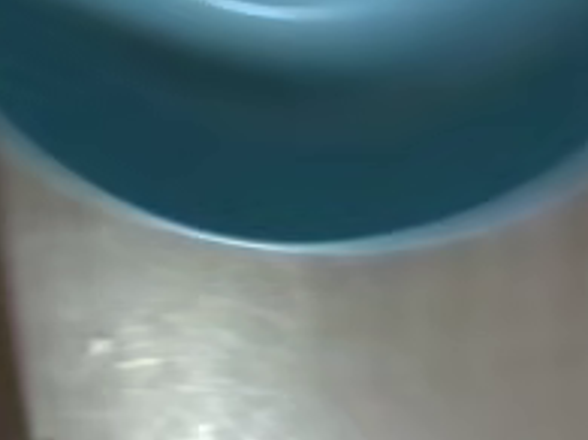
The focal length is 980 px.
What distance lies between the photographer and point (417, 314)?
10.97 inches

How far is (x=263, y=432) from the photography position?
0.28m

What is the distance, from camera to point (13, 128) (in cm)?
18.9

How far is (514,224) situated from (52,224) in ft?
0.41

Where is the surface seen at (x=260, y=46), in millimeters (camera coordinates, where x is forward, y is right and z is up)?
(240, -9, 43)

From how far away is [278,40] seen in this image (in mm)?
241

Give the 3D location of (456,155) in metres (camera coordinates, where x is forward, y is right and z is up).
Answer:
(0.229, 0.037, 0.015)

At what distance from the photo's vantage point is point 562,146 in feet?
0.72

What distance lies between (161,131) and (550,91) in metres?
0.09

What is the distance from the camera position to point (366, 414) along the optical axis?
0.29 m

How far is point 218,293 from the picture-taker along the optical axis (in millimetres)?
263

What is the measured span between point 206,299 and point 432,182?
73mm

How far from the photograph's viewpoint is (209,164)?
0.22m

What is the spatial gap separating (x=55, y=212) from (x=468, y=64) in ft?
0.36

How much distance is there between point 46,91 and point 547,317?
0.524 ft

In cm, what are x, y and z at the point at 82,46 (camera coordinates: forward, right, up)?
(21.8, -4.8, 4.0)

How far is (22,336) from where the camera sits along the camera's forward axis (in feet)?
0.84
